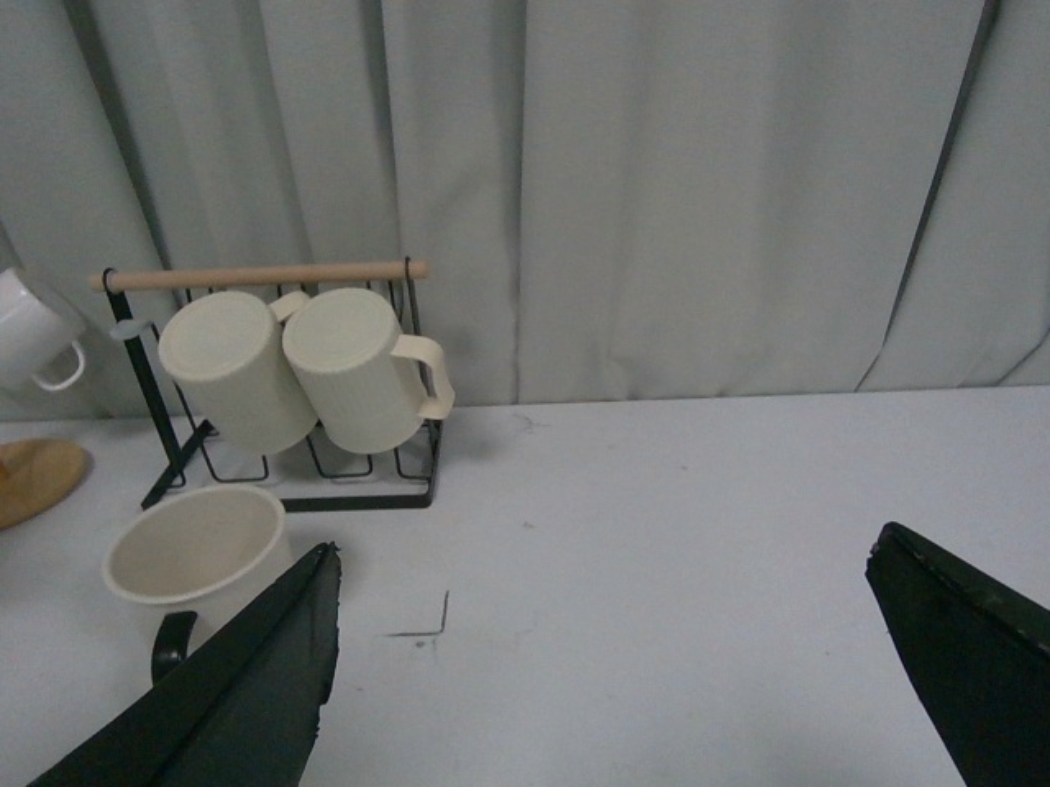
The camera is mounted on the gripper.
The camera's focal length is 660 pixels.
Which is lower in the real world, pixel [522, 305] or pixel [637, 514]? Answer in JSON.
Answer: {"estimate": "pixel [637, 514]"}
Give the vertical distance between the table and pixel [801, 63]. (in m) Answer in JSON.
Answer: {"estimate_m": 0.294}
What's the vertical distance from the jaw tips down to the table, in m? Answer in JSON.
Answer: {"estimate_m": 0.262}
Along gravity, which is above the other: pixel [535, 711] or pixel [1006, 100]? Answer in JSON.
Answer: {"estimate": "pixel [1006, 100]"}
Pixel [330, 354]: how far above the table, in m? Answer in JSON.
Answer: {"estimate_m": 0.148}
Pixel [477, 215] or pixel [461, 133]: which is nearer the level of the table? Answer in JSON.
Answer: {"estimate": "pixel [477, 215]"}
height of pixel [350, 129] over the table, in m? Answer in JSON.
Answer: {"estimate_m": 0.261}
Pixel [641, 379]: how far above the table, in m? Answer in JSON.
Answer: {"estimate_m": 0.028}
